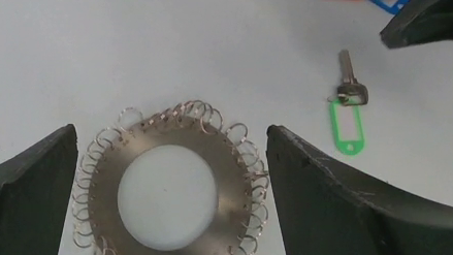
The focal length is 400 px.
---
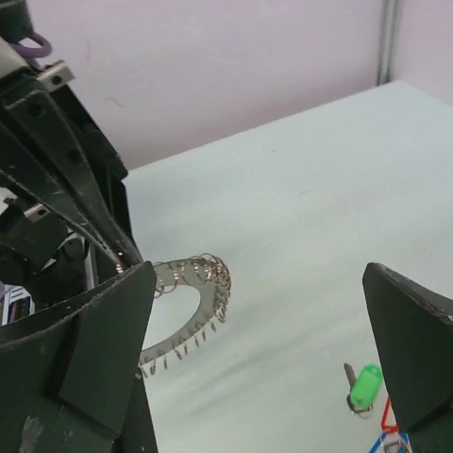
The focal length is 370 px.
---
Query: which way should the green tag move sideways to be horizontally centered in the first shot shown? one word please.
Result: Left
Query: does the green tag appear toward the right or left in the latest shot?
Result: Right
